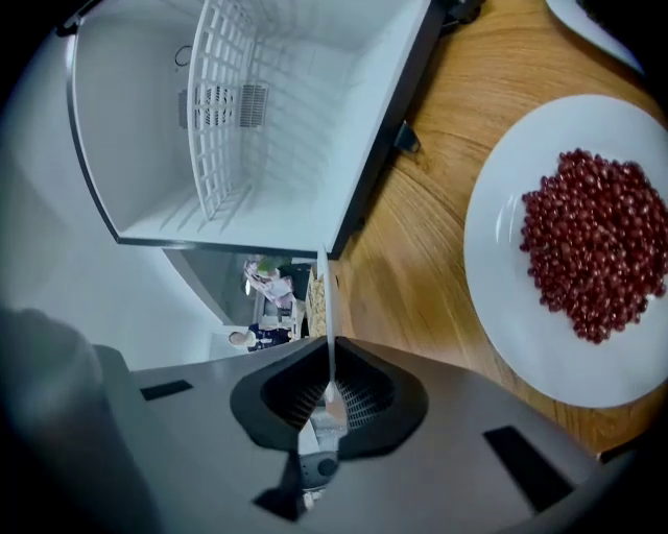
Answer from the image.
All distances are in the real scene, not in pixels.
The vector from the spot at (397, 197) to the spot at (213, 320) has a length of 3709 millimeters.
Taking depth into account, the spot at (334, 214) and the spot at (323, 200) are 73 millimeters apart.
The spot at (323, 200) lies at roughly 291 millimeters from the camera.
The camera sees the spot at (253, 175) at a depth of 329 millimeters.
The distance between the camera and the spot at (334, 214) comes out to 237 millimeters.
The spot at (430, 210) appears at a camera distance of 135 millimeters.
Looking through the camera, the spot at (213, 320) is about 2609 millimeters away.
